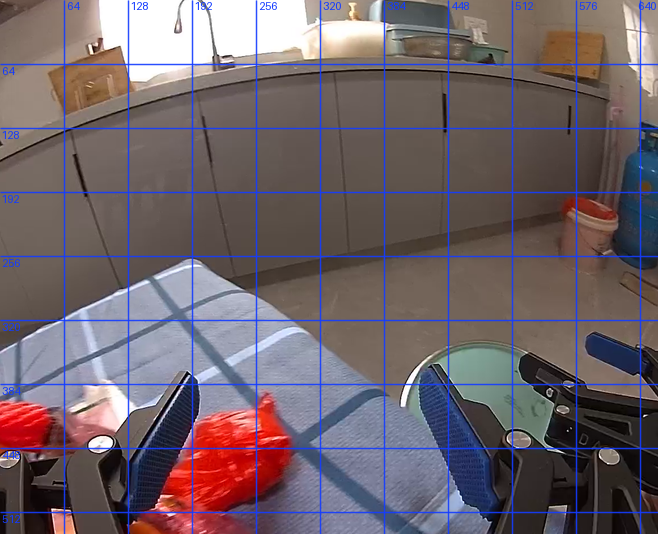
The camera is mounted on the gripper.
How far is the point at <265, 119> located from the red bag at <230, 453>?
100.5 cm
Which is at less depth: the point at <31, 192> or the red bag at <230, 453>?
the red bag at <230, 453>
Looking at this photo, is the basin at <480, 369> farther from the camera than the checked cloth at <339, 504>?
yes
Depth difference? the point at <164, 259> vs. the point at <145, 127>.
21.3 cm
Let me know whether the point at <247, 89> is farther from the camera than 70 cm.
yes
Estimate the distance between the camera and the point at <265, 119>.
99.6 cm
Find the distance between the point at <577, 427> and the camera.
11.5 cm
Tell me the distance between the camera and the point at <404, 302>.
115.3 cm
